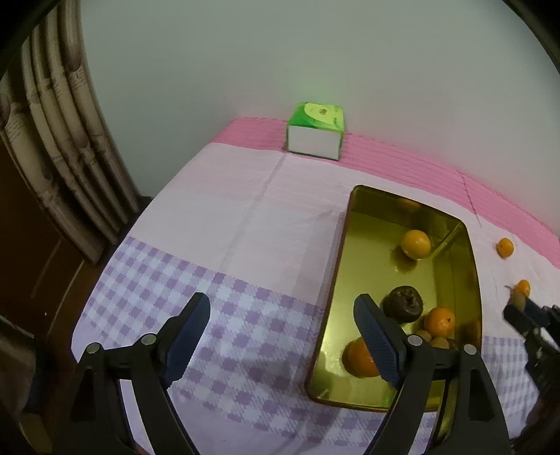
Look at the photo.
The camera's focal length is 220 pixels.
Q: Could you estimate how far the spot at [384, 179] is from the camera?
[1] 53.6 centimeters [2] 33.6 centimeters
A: [2] 33.6 centimeters
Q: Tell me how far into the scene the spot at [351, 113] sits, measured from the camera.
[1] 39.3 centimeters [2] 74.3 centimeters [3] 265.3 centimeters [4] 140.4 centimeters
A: [1] 39.3 centimeters
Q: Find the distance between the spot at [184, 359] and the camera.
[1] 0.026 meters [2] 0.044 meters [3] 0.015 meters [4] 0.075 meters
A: [4] 0.075 meters
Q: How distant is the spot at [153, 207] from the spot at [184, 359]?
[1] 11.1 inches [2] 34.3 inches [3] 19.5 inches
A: [1] 11.1 inches
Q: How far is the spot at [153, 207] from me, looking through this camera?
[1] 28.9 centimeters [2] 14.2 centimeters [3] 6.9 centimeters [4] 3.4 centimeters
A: [1] 28.9 centimeters
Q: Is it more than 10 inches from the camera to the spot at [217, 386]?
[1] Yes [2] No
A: [2] No
